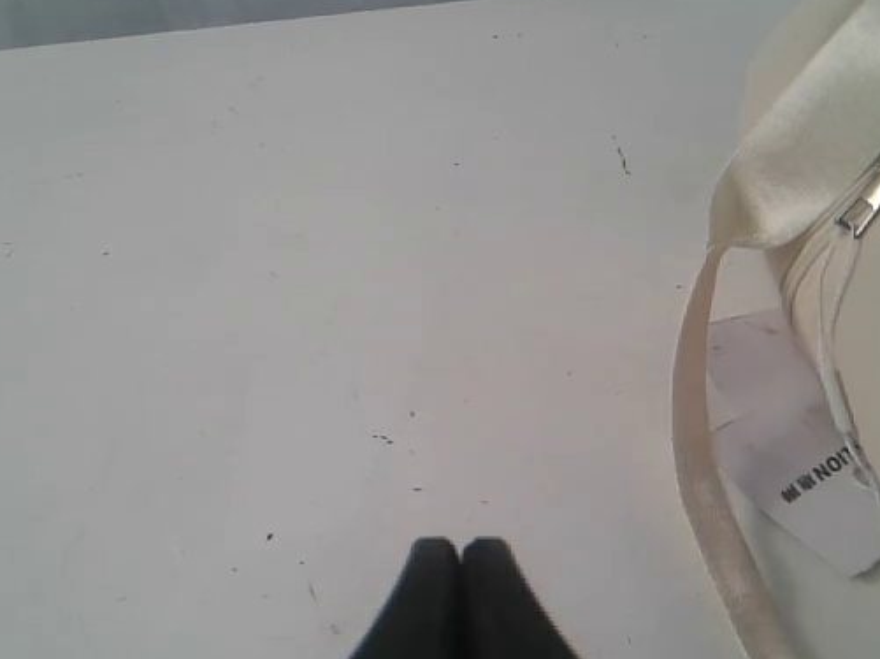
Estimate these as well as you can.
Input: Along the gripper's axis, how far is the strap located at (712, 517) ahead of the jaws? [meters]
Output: 0.133 m
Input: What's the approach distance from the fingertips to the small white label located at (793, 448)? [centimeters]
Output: 15.5 cm
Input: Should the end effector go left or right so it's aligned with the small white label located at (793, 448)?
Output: right
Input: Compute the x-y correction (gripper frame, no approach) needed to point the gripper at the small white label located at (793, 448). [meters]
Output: right by 0.111 m, then down by 0.051 m
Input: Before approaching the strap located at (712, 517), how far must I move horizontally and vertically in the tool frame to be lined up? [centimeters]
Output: right by 8.0 cm, then down by 6.4 cm
